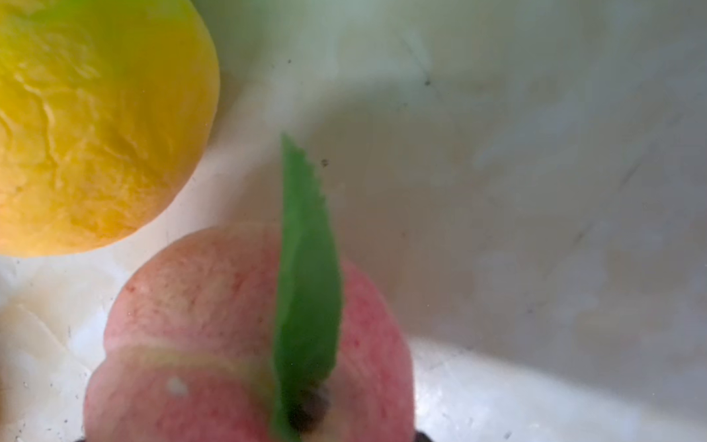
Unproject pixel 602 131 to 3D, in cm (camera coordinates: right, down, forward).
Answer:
(5.1, -1.8, 11.2)

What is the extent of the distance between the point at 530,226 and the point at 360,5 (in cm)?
6.4

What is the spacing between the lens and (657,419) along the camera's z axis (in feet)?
0.421

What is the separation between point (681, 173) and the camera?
0.112 metres

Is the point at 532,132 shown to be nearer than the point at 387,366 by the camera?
No

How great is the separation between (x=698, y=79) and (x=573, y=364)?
0.064m

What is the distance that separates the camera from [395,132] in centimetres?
11.8

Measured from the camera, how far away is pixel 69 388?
0.514ft

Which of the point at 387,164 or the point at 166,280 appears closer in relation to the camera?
the point at 166,280

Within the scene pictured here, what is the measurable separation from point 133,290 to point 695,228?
119 millimetres

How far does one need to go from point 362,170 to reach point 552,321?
5.8 centimetres

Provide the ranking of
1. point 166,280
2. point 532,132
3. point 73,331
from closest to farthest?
point 166,280
point 532,132
point 73,331

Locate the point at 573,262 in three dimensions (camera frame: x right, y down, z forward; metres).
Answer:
(0.049, 0.009, 0.120)

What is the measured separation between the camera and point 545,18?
0.108m

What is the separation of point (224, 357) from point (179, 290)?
0.015 meters

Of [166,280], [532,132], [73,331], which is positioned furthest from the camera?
[73,331]

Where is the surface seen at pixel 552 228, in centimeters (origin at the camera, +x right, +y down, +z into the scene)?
(4.4, 0.1, 11.9)

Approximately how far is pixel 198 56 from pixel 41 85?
0.116 feet

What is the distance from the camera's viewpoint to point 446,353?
0.131 meters

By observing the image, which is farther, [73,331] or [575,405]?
[73,331]

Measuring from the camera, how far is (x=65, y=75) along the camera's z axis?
67 millimetres

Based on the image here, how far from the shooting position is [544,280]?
123 millimetres

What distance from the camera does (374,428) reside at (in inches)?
3.28
